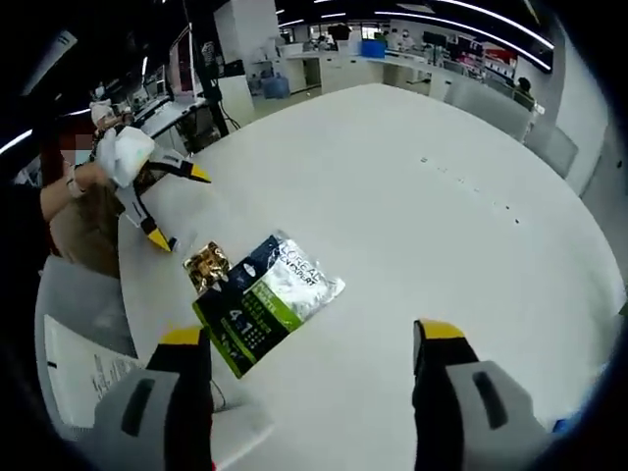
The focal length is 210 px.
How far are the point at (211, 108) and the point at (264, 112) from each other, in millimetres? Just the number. 2327
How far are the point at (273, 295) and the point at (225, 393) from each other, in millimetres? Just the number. 129
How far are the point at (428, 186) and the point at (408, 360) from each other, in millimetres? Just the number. 267
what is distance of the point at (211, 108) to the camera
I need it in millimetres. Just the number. 555
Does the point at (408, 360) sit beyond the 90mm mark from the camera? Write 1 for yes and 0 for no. 1
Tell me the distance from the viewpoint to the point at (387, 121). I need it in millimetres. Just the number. 466
